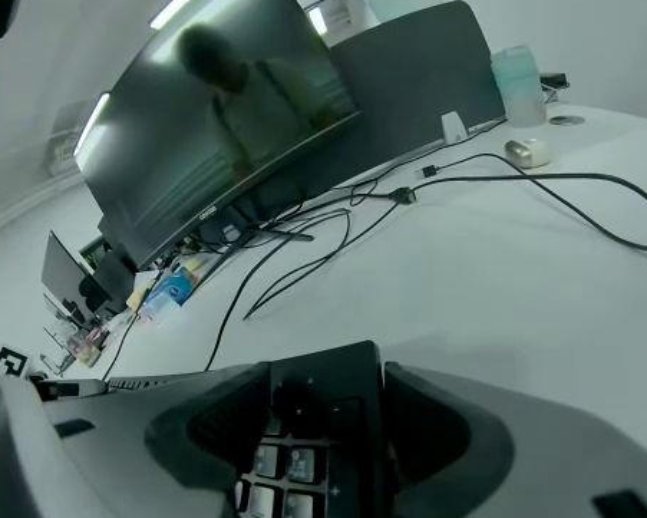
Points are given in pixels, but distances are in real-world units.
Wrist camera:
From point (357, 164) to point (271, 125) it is 184 mm.
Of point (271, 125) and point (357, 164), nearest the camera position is point (271, 125).
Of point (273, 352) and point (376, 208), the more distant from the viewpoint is point (376, 208).
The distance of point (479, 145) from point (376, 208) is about 214 mm.
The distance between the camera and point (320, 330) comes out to 165 mm.
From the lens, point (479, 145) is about 280 mm away.
